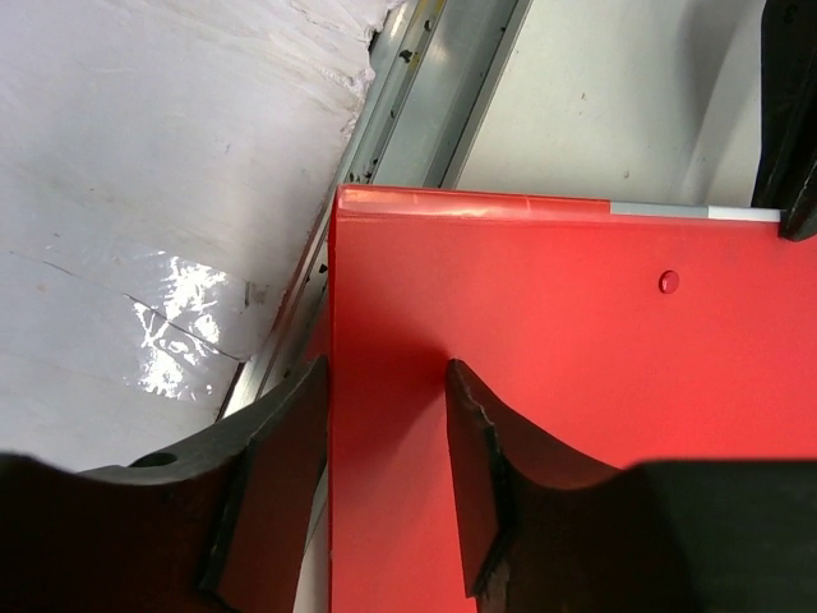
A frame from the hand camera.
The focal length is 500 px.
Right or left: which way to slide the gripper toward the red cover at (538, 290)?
Right.

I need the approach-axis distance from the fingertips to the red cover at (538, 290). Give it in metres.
0.026 metres.

